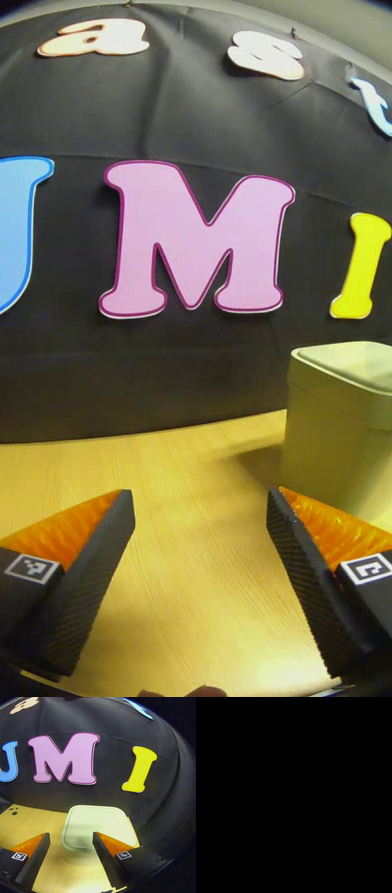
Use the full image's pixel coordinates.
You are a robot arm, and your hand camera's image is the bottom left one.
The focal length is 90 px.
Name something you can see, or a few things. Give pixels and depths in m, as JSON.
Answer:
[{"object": "closed garbage bin", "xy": [97, 825], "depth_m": 0.263}]

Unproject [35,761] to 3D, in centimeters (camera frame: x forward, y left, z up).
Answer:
(36.7, 31.5, 21.2)

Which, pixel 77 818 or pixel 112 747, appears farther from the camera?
pixel 112 747

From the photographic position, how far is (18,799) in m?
0.56

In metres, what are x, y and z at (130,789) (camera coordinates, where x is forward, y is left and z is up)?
(0.532, -0.200, 0.037)

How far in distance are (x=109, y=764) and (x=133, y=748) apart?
0.554 feet

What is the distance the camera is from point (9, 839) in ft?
0.98

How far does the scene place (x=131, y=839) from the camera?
223 millimetres

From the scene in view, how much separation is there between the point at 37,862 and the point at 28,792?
62.6 centimetres

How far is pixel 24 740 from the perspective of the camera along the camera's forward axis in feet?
0.91

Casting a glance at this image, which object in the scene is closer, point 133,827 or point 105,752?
point 105,752

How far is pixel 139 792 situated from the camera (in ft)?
1.80

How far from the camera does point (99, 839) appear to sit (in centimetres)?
12.3

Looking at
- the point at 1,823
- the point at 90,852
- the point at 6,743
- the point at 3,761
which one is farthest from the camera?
the point at 1,823

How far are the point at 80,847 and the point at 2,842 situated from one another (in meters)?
0.58

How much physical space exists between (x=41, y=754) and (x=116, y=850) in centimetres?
50.2

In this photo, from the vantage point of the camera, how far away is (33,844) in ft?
0.26

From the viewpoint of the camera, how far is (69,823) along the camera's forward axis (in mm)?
248
